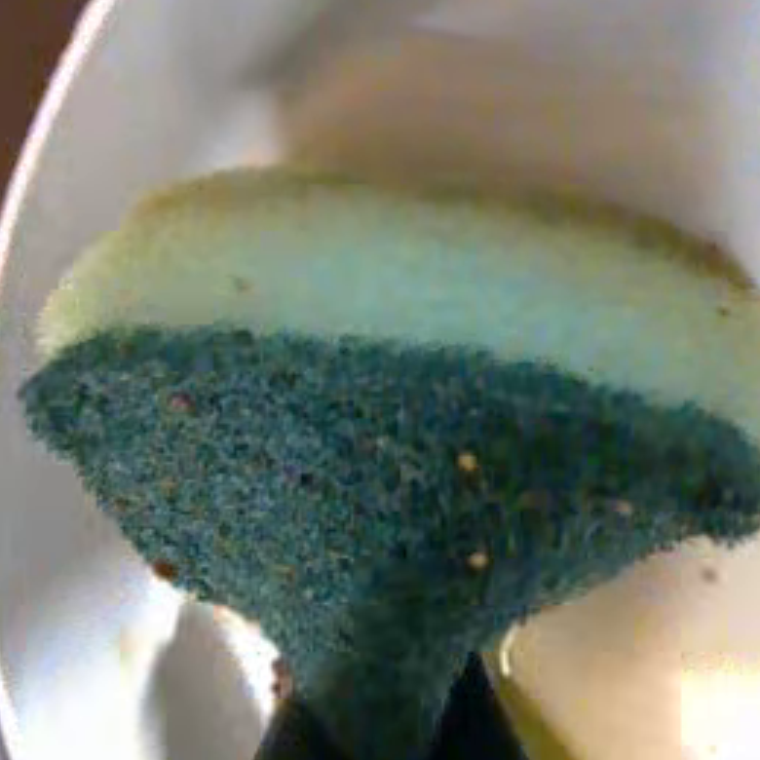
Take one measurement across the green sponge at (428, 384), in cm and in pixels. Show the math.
Actual span ≈ 4.7 cm
Edge pixels: (194, 591), (620, 217)
Span in the image = sqrt((620 - 194)^2 + (591 - 217)^2) = 567 px
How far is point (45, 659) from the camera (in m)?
0.107
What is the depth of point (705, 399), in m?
0.073
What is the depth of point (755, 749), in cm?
9.7
